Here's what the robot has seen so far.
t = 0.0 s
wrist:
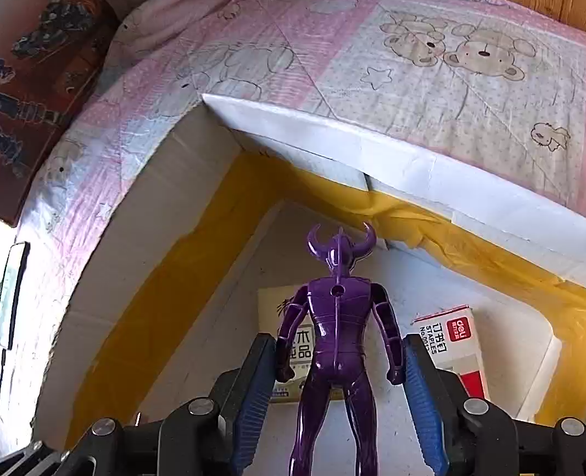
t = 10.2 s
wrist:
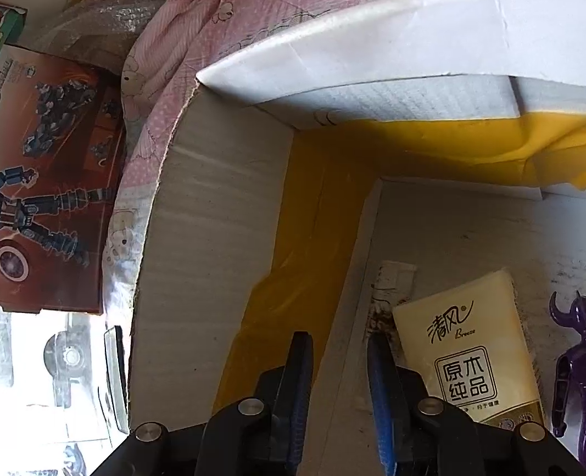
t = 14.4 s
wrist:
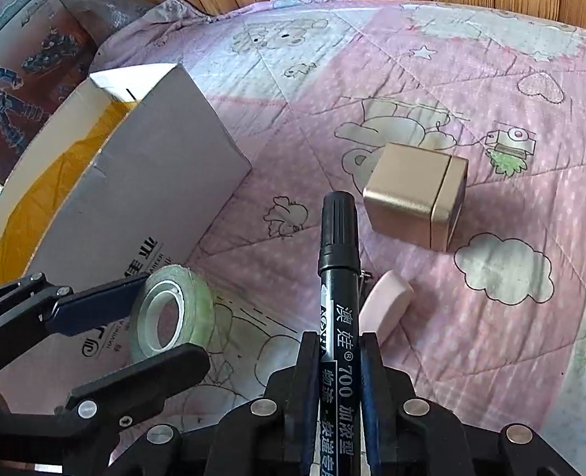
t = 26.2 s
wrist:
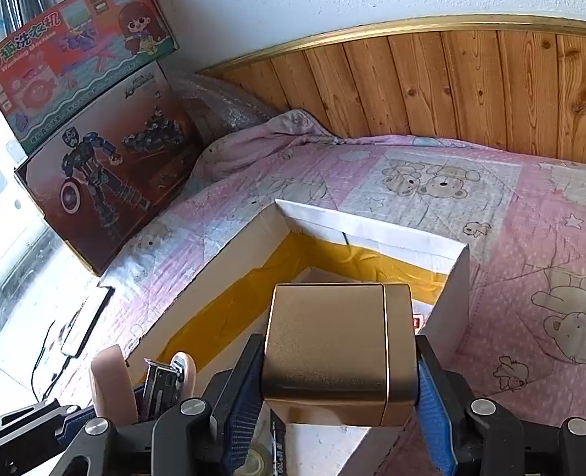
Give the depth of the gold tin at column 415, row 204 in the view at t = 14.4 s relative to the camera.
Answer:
17.3 cm
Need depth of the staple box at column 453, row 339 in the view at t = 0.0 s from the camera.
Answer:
17.1 cm
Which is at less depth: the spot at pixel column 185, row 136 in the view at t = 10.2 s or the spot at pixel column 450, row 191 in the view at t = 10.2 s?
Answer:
the spot at pixel column 185, row 136 in the view at t = 10.2 s
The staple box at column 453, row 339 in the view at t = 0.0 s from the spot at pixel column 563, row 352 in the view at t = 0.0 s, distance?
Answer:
6.6 cm
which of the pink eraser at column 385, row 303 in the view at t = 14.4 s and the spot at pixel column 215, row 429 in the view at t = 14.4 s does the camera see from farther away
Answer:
the pink eraser at column 385, row 303 in the view at t = 14.4 s
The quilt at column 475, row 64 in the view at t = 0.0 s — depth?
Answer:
25.3 cm
